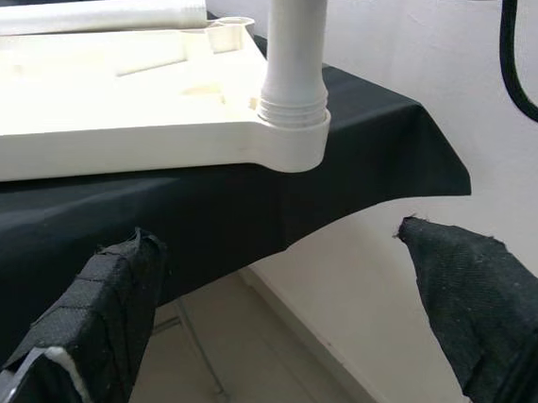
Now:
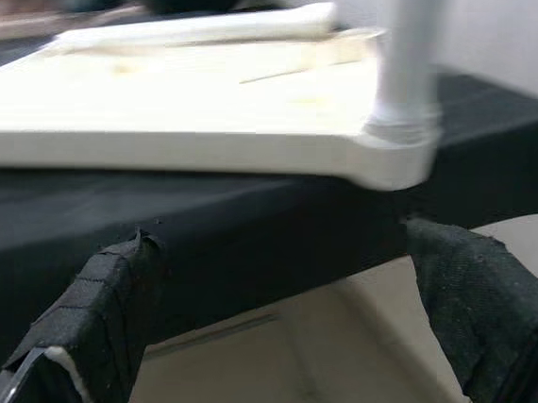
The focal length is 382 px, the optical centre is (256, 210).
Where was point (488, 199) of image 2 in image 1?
[353, 185]
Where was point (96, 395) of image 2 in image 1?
on the gripper
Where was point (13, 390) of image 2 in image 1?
on the gripper
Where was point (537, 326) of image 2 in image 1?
on the gripper
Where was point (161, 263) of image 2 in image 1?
on the gripper
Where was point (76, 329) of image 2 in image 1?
on the gripper
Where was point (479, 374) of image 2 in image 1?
on the gripper
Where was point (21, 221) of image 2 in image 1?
out of view
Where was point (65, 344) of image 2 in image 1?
on the gripper
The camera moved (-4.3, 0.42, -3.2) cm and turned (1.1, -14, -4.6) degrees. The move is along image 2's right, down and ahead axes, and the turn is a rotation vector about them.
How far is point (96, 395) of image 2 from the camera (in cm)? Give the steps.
Same point in image 1: it moves with the camera, so can't triangulate
Estimated depth: about 6.8 cm
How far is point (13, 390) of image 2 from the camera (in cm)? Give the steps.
Same point in image 1: it moves with the camera, so can't triangulate
Estimated depth: about 5.5 cm
